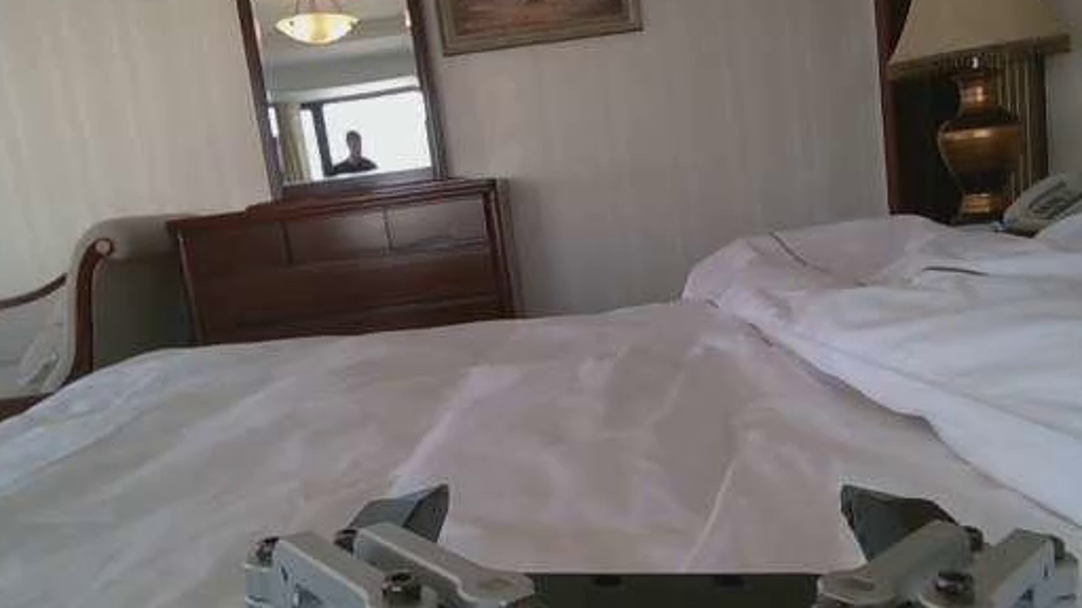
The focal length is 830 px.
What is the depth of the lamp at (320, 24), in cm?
307.9
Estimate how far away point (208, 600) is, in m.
0.505
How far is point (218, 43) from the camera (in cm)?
320.7
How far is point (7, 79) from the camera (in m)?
3.195
